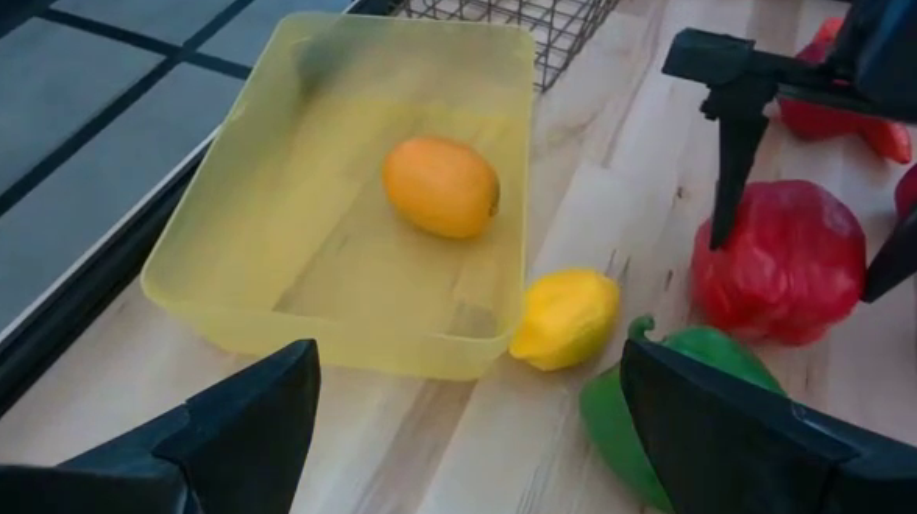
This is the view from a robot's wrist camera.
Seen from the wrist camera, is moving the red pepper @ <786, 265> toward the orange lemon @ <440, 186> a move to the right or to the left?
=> Left.
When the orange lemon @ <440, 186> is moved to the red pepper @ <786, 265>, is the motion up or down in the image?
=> Down.
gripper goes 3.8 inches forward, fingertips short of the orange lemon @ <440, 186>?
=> Yes.
